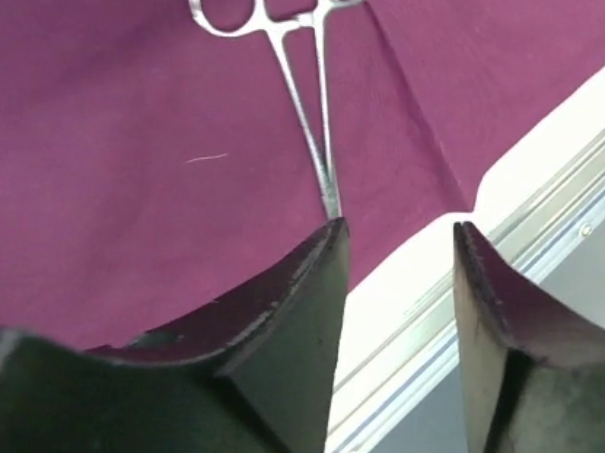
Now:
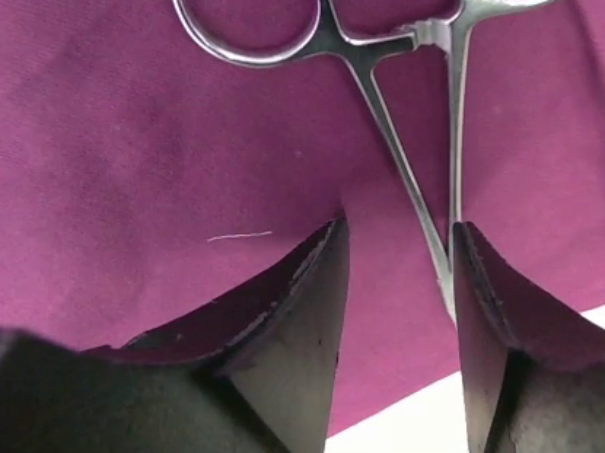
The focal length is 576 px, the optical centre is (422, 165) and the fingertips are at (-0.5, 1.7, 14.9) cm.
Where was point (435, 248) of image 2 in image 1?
[318, 166]
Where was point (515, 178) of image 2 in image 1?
[355, 118]
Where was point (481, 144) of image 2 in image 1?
[336, 91]
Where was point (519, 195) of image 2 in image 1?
[360, 131]
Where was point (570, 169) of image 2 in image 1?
[384, 113]
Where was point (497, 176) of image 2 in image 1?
[346, 116]
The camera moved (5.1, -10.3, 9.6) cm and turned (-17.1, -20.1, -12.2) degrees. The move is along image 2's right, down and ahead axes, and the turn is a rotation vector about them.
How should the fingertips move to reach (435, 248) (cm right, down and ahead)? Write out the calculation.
In image 1: (318, 166)
Lens distortion: small
Corrected for the turn = (318, 166) rotated by (17.1, 20.1, 12.2) degrees = (544, -13)
Parallax in y = -13 - 248 = -261 px
Pixels from centre = -13 - 165 = -178 px
Depth = (focal length × move down - pixels from centre × move ahead) / parallax = (576 × (-10.3) - (-178) × 9.6) / (-261) = (-5932.8 - (-1708.8)) / (-261) = -4224 / (-261) = 16.2 cm
Right of the camera = (x - centre x) × depth / focal length = (435 - 422) × 16.2 / 576 = 0.4 cm
Down from the camera = (y - centre y) × depth / focal length = (248 - 165) × 16.2 / 576 = 2.3 cm
Offset = (right, down, depth) - fingertips = (0.4, 2.3, 16.2) - (-0.5, 1.7, 14.9) = (0.9, 0.6, 1.3) cm
If I closed now, would that point be between the fingertips? maybe
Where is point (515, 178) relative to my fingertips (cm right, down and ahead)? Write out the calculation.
In image 1: (355, 118)
Lens distortion: small
Corrected for the turn = (355, 118) rotated by (17.1, 20.1, 12.2) degrees = (596, -61)
Parallax in y = -61 - 178 = -239 px
Pixels from centre = -61 - 165 = -226 px
Depth = (focal length × move down - pixels from centre × move ahead) / parallax = (576 × (-10.3) - (-226) × 9.6) / (-239) = (-5932.8 - (-2169.6)) / (-239) = -3763.2 / (-239) = 15.7 cm
Right of the camera = (x - centre x) × depth / focal length = (515 - 422) × 15.7 / 576 = 2.5 cm
Down from the camera = (y - centre y) × depth / focal length = (178 - 165) × 15.7 / 576 = 0.4 cm
Offset = (right, down, depth) - fingertips = (2.5, 0.4, 15.7) - (-0.5, 1.7, 14.9) = (3.0, -1.3, 0.8) cm
If I closed now, would that point be between the fingertips? no
